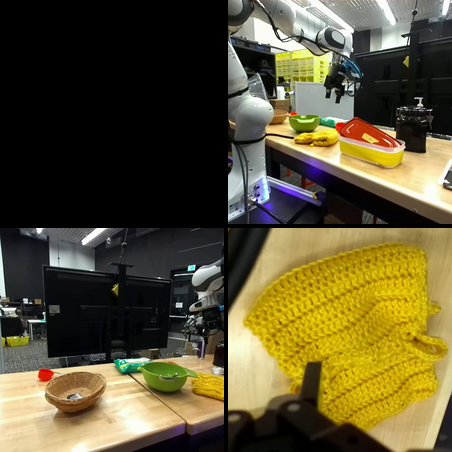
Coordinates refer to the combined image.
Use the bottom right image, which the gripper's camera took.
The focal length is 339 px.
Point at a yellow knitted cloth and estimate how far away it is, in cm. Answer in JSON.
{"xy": [355, 322], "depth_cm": 31.3}
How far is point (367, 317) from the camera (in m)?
0.32
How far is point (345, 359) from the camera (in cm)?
33.5
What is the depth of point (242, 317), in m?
0.32
